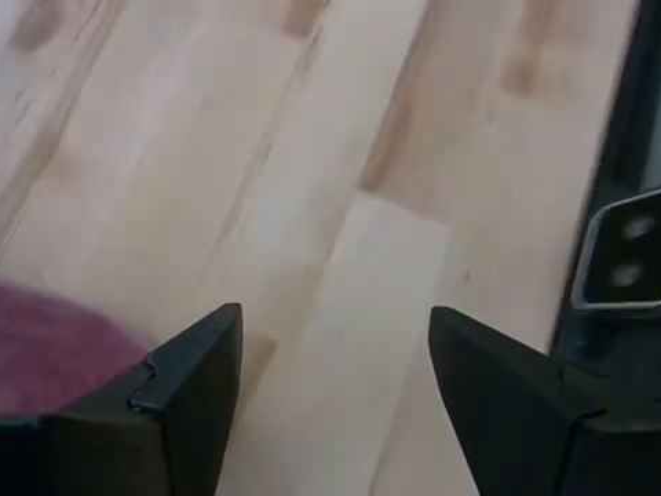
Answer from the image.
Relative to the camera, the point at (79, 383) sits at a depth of 13.5 cm.
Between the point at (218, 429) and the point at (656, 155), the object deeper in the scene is the point at (656, 155).
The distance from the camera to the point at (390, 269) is 19.2 cm.
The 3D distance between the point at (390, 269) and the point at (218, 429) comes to 12.0 cm.
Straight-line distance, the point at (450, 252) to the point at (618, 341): 7.0 cm.
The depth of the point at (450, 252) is 19.8 cm.
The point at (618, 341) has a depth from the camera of 17.4 cm.
